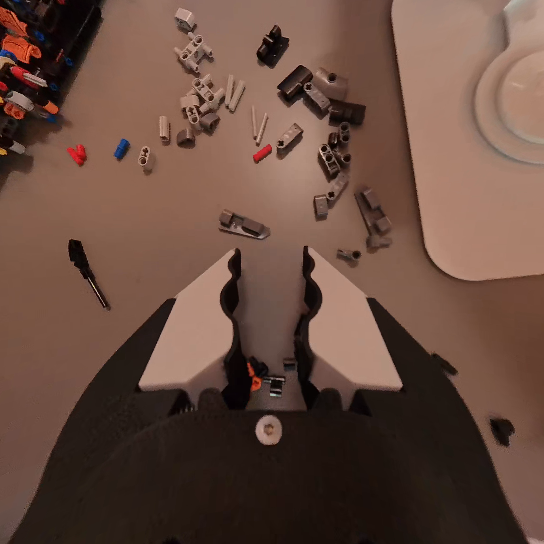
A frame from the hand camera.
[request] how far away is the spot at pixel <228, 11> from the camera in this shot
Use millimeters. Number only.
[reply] 183
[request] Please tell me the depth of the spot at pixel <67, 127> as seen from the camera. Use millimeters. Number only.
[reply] 190
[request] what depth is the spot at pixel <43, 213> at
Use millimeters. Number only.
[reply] 187
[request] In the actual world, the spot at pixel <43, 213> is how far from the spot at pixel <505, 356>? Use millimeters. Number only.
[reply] 359
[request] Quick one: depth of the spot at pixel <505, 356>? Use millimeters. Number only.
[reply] 151
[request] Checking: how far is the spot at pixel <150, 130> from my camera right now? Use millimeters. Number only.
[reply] 184
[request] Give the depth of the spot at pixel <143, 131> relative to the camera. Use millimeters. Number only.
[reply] 184
